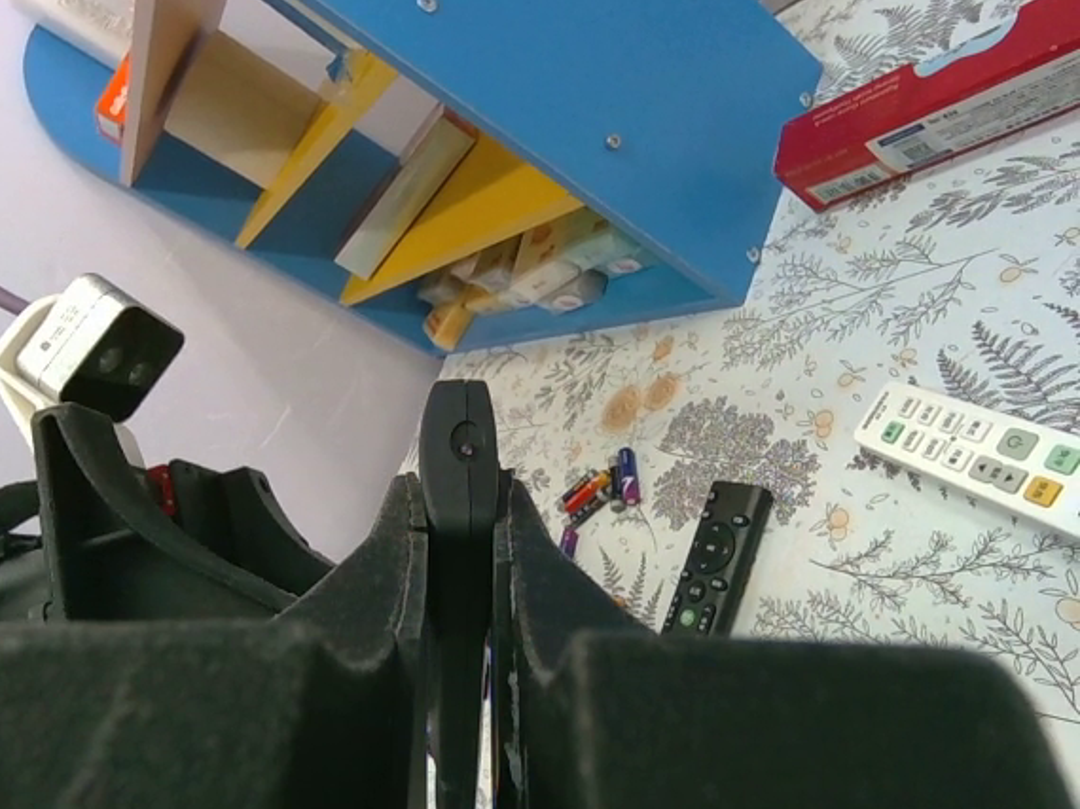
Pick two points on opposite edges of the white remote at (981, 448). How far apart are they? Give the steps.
Real span ≈ 3.5 cm
Edge pixels: (964, 490), (996, 413)
Span in the image = √((996 - 964)² + (490 - 413)²) = 83 px
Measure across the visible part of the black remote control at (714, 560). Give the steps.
Real span ≈ 3.4 cm
Edge pixels: (689, 552), (749, 572)
Span in the image = √((749 - 689)² + (572 - 552)²) = 63 px
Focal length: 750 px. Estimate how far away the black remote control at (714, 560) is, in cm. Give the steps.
Distance from the camera = focal length × real span / span in the image = 750 × 3.4 / 63 = 40.5 cm
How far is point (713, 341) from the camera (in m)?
0.503
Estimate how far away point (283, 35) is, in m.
0.844
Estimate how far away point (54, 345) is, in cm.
24.5
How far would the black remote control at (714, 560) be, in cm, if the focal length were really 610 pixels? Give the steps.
Distance from the camera = focal length × real span / span in the image = 610 × 3.4 / 63 = 32.9 cm
